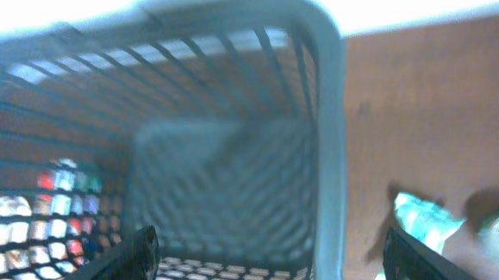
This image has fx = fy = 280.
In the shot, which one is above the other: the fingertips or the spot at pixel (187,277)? the fingertips
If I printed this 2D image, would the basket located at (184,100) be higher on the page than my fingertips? yes
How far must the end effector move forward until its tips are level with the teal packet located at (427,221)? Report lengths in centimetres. 21.2 cm
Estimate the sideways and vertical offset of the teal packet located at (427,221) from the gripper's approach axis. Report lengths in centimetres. 19.9 cm right; 17.8 cm down
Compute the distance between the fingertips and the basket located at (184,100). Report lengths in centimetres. 36.4 cm
